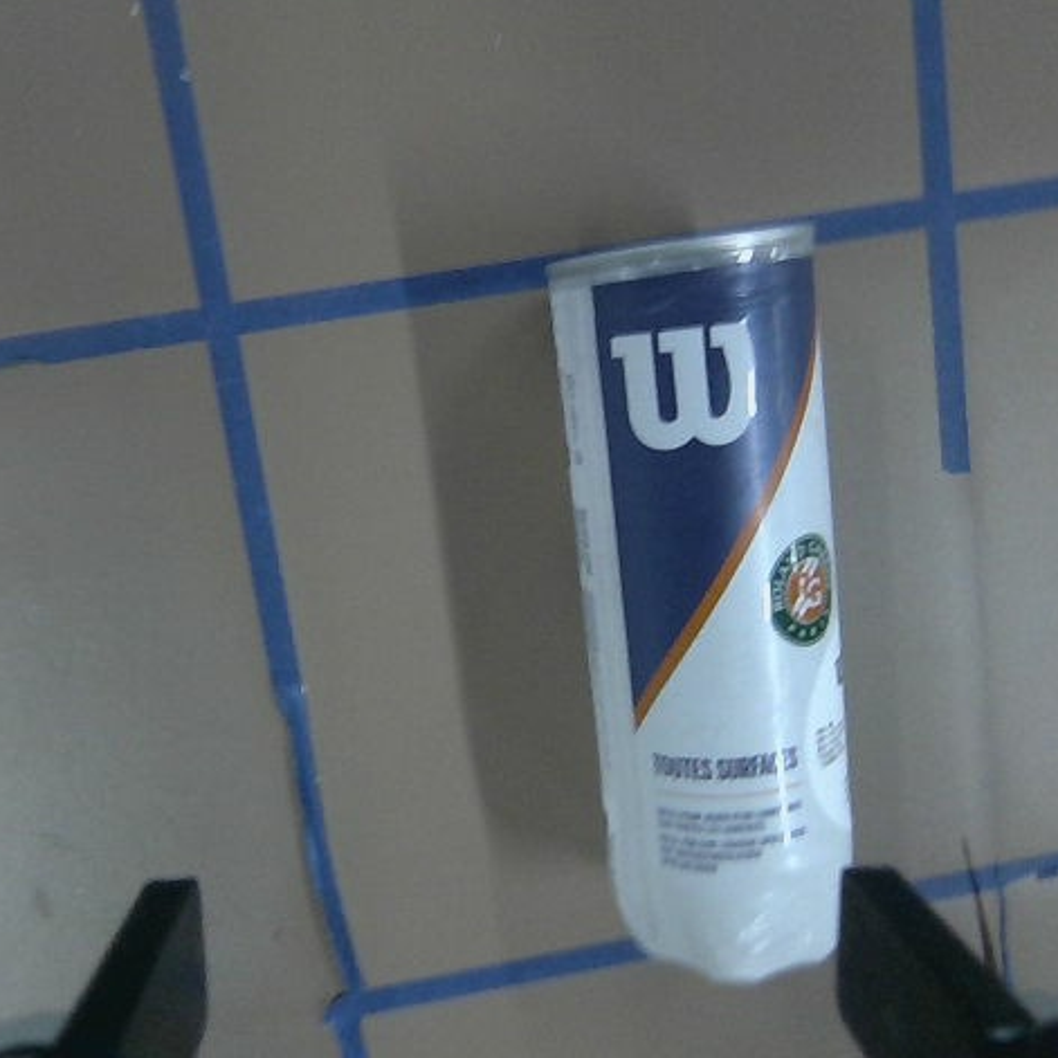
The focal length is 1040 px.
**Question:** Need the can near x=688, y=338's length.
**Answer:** Estimated 0.210 m.

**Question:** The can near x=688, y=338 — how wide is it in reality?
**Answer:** Roughly 0.069 m.

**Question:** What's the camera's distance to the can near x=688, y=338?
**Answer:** 0.267 m from the camera.

